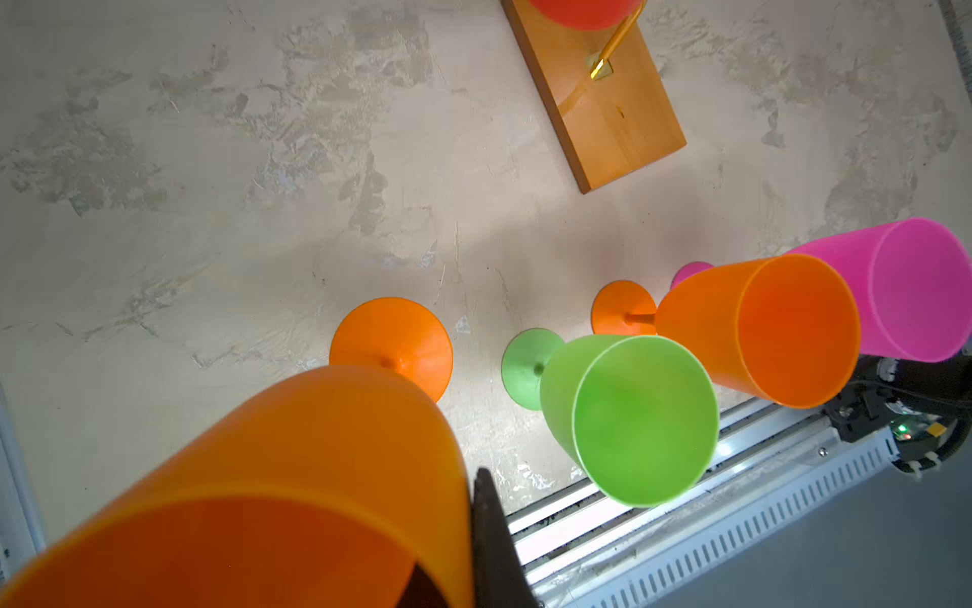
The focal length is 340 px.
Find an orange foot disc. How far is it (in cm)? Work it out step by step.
Pixel: (390, 334)
Edges: (341, 322), (452, 361)
Size in pixels = √((452 - 341)² + (361 - 322)²) = 118 px
Real size ≈ 7.0 cm
Depth = focal length · real size / size in pixels = 340 · 7.0 / 118 = 20.2 cm
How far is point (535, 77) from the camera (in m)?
0.35
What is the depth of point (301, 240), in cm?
31.7
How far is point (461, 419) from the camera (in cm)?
32.9
